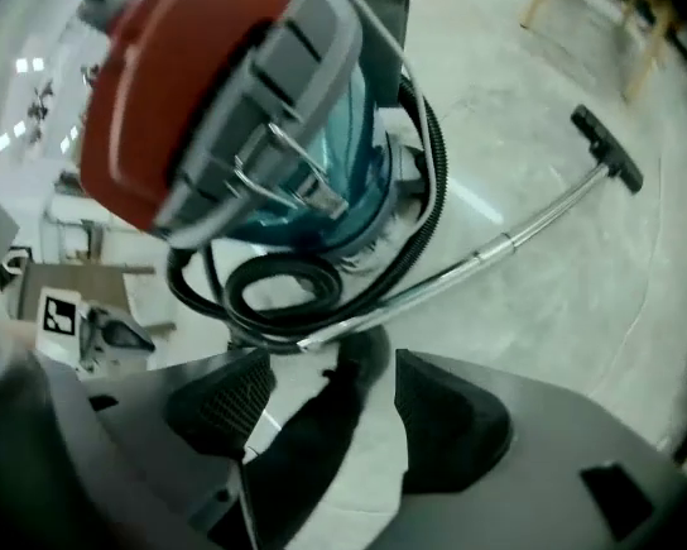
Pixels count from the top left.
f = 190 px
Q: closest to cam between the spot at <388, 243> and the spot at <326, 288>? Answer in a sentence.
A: Of the spot at <388, 243> and the spot at <326, 288>, the shallower in depth is the spot at <326, 288>.
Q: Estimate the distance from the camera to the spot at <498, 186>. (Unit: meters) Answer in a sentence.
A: The distance from the camera to the spot at <498, 186> is 0.335 m.
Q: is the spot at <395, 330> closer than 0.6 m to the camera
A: yes
